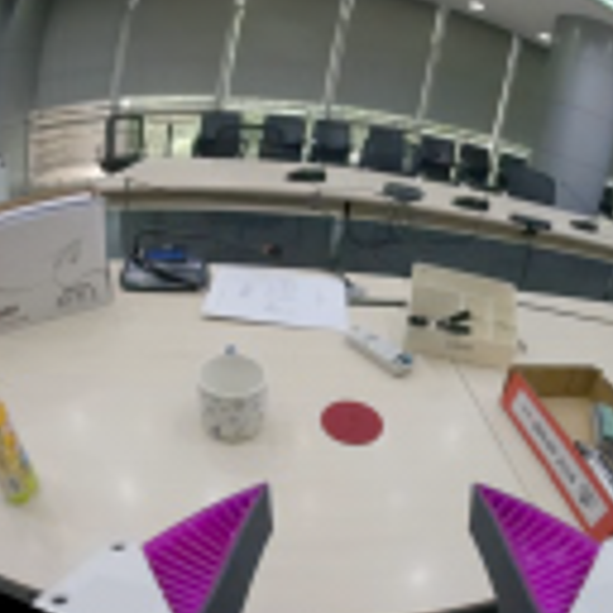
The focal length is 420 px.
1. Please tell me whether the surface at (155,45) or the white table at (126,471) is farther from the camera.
surface at (155,45)
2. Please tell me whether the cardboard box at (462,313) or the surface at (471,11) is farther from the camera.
surface at (471,11)
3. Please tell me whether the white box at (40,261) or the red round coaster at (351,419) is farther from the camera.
white box
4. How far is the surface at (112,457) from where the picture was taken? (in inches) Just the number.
18.9
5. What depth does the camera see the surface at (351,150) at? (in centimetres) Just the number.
519.1
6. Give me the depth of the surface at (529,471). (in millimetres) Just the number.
501
